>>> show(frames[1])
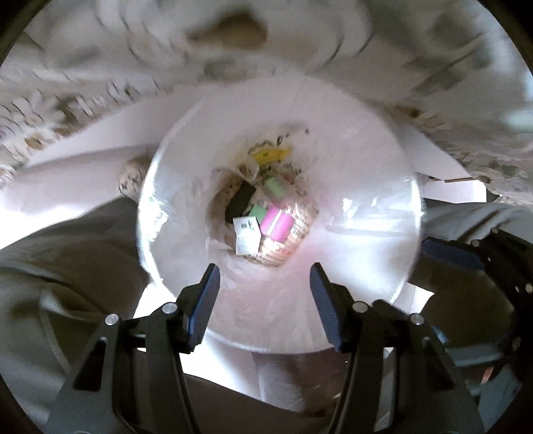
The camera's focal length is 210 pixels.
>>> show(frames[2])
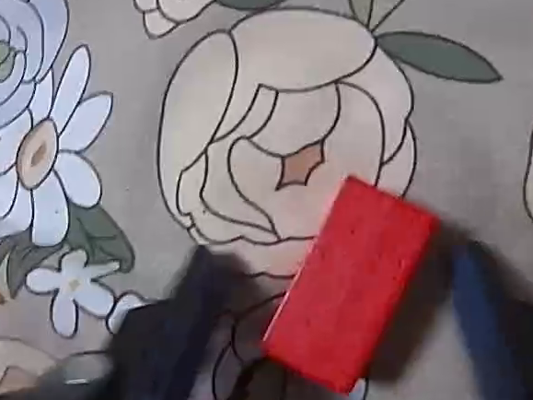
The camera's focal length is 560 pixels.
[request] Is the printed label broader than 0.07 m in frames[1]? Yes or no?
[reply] no
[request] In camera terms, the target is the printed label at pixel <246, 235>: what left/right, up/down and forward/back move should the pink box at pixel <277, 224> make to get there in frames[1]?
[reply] 0.056 m to the left, 0.021 m down, 0.011 m back
